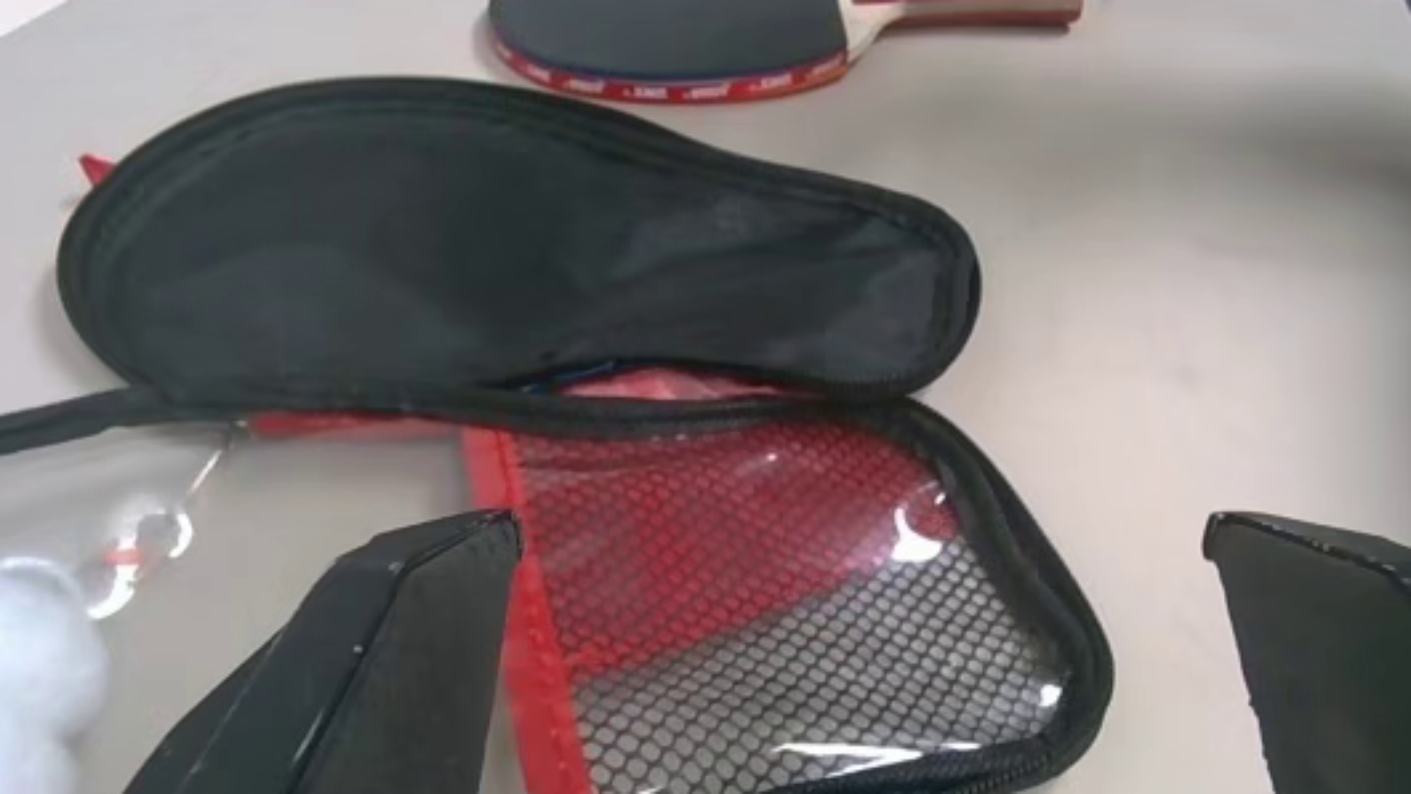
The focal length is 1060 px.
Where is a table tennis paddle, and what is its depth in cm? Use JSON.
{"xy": [672, 11], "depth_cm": 42.7}
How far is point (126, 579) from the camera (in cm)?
22.5
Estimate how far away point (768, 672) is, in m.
0.209
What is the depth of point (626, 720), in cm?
19.7
